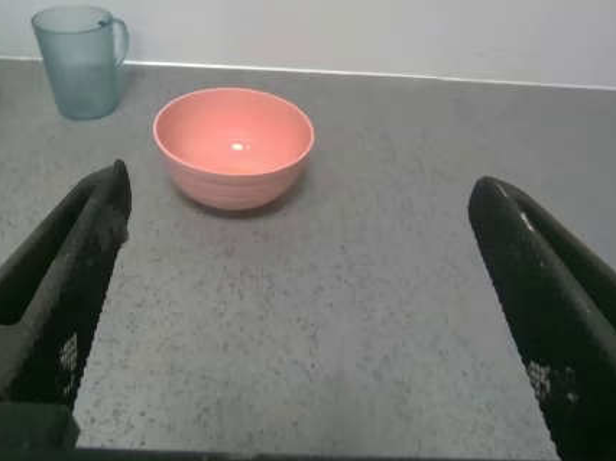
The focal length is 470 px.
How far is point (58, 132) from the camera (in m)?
0.541
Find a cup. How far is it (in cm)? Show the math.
Pixel: (83, 61)
Edge pixels: (73, 7), (106, 114)
Size in the image = √((106 - 73)² + (114 - 7)²) = 112 px
Real size ≈ 13.1 cm
Distance = focal length × real size / size in the image = 470 × 13.1 / 112 = 55.0 cm
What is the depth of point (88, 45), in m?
0.501
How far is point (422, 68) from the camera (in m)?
0.709
